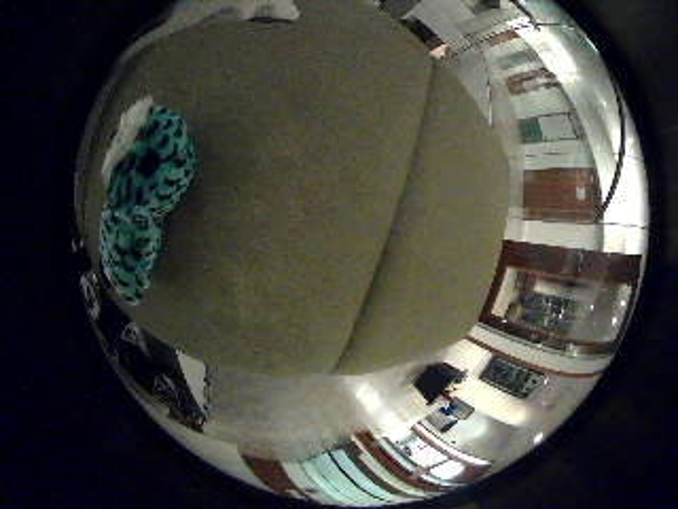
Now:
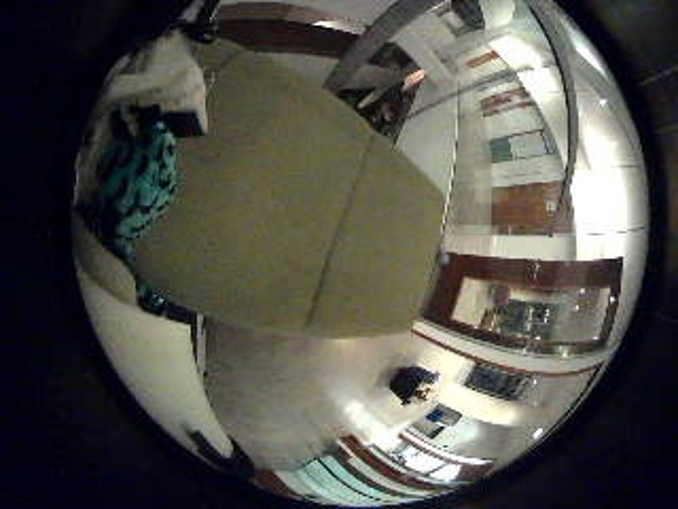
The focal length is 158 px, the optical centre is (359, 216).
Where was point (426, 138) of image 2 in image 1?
hidden
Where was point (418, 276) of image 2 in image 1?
[484, 268]
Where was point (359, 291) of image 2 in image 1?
[425, 299]
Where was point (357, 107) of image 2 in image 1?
hidden
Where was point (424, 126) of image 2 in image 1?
hidden
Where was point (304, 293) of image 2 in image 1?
[332, 319]
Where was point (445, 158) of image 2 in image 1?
hidden
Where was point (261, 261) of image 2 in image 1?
[227, 252]
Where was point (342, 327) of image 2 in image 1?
[392, 356]
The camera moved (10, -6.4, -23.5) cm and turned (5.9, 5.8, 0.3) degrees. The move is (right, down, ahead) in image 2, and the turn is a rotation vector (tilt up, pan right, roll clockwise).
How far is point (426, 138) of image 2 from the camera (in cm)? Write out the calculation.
Same point in image 1: hidden, so can't triangulate
Estimated depth ≈ 284.0 cm
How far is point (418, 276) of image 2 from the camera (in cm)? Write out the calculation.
Same point in image 1: (484, 268)
Lens distortion: too large to triangulate
Estimated depth ≈ 67.9 cm
